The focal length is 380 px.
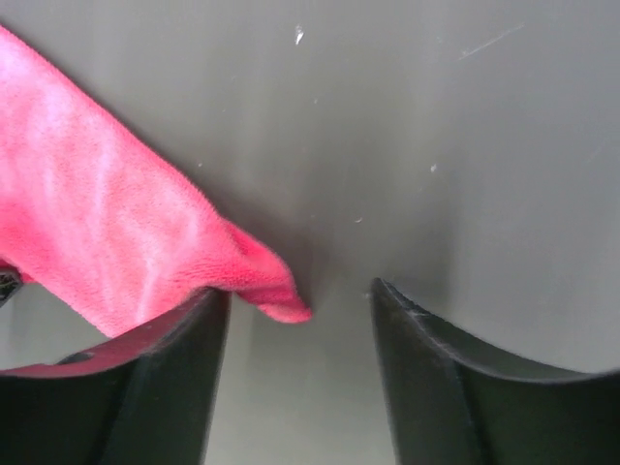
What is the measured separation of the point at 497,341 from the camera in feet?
0.461

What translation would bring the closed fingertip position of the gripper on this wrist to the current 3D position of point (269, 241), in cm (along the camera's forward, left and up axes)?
(1.5, 1.4, 1.8)

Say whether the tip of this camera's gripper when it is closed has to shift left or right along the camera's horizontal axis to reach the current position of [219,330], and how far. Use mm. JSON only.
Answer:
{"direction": "left", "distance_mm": 27}

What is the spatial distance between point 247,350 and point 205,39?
14.0 cm

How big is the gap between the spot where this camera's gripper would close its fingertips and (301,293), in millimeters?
13

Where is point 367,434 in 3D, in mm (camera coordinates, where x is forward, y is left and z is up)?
(156, -24, -82)

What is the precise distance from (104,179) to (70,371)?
0.127 metres

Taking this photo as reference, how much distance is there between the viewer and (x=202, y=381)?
107 mm

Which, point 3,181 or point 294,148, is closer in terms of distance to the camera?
point 294,148

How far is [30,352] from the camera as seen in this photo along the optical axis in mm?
206

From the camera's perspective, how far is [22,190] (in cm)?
18.3

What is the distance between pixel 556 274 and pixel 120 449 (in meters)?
0.141

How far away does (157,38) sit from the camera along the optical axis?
17.4cm

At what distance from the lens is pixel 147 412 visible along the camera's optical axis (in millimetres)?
70

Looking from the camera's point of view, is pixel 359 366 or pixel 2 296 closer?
pixel 359 366

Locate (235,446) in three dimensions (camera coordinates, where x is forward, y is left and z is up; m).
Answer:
(0.174, 0.034, -0.097)

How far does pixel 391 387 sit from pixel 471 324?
4.8cm

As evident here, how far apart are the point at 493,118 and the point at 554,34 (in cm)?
3.4

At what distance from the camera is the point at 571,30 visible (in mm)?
129

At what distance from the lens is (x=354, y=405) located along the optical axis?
157 mm

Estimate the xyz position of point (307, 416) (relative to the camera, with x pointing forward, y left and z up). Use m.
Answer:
(0.163, 0.001, -0.078)

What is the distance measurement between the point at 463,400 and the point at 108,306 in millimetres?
159

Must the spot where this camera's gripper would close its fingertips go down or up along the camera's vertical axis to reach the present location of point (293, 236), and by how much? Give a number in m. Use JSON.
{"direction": "up", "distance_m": 0.020}

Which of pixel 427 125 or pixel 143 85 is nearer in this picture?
pixel 427 125

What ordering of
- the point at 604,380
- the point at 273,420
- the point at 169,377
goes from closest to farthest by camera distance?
1. the point at 604,380
2. the point at 169,377
3. the point at 273,420

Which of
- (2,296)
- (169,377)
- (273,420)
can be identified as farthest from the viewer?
(2,296)

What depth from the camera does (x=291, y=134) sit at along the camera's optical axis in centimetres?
15.9
